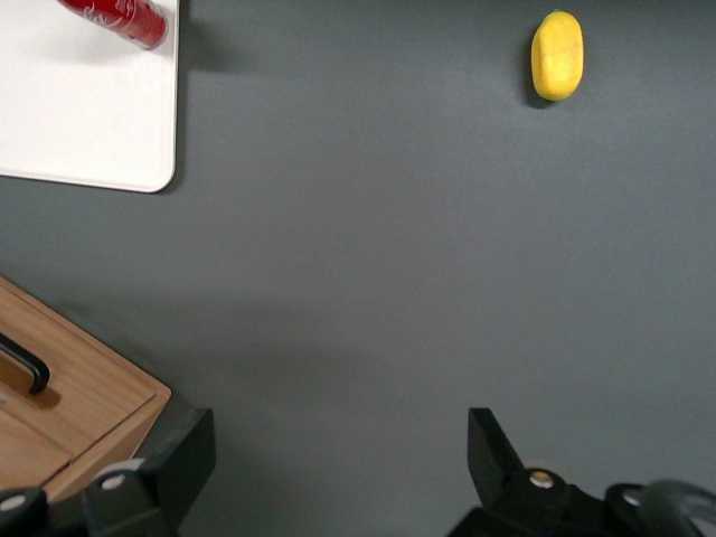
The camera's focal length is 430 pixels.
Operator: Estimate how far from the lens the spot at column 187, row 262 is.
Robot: 545 millimeters
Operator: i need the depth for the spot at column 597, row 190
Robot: 495 millimeters
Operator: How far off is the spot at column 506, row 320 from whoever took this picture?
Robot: 530 millimeters
